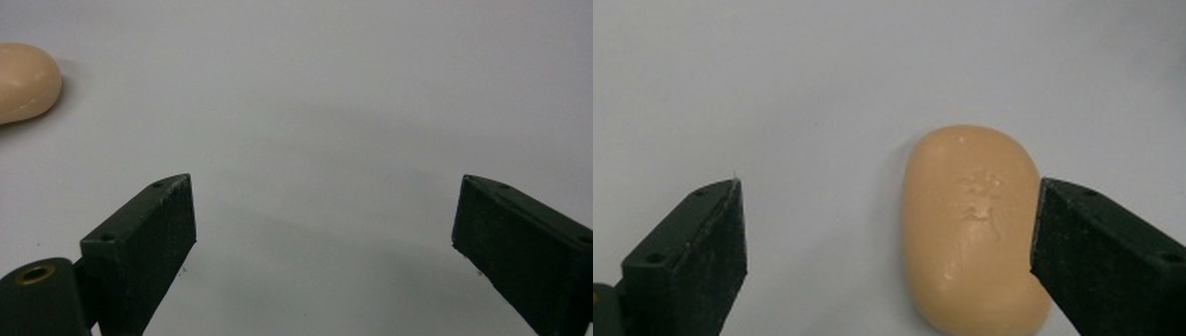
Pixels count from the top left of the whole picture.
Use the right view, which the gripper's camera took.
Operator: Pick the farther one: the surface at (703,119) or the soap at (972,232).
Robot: the surface at (703,119)
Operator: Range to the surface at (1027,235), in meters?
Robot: 0.159 m
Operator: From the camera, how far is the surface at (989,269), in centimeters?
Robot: 15.1 cm
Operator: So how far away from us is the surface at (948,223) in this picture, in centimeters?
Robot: 15.9 cm
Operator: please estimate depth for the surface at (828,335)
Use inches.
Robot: 6.1 in
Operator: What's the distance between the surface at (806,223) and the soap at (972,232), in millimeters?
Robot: 70 mm
